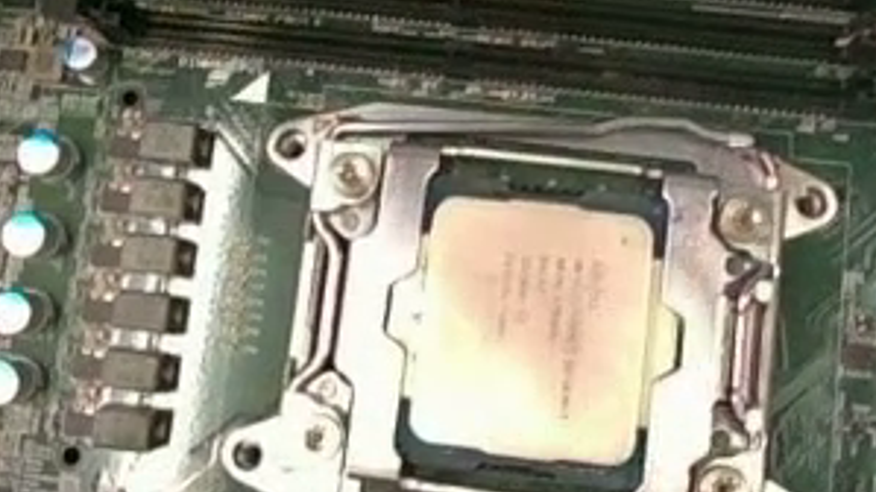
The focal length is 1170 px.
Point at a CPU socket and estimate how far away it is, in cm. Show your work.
Position in the image: (534, 332)
Edge pixels: (296, 319), (770, 349)
Apparent size = √((770 − 296)² + (349 − 319)²) = 475 px
Real size ≈ 8.3 cm
Distance from the camera = focal length × real size / apparent size = 1170 × 8.3 / 475 = 20.4 cm
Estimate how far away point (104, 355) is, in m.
0.21
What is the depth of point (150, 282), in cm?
21.4
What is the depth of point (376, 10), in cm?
22.0
